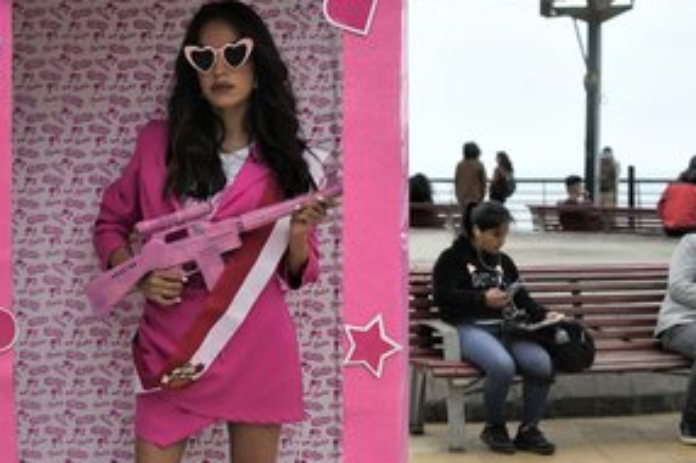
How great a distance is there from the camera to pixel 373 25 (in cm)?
393

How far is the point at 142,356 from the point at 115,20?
2.85 ft

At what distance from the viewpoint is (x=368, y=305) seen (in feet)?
13.0

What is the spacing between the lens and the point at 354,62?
155 inches

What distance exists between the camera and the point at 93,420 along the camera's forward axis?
14.2 ft

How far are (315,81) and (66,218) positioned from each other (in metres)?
0.71

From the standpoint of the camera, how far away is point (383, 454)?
13.1ft

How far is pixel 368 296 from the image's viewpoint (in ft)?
13.0

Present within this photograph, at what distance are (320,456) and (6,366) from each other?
0.86 m

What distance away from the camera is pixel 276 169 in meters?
4.06

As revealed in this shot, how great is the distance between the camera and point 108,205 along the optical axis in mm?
4083

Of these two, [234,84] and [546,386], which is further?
[546,386]

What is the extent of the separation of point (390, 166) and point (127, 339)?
87cm

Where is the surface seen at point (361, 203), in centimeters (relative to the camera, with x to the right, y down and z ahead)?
(3, -6, 396)

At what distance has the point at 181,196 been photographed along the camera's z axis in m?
4.03

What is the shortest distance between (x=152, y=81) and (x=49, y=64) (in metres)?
0.26

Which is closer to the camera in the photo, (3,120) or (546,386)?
(3,120)

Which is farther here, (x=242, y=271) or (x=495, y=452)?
(x=495, y=452)

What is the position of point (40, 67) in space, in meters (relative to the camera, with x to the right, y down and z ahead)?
(-0.77, -0.41, 4.29)

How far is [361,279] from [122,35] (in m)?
0.92

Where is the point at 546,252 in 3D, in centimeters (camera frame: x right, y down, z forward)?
(213, 22, 1827)
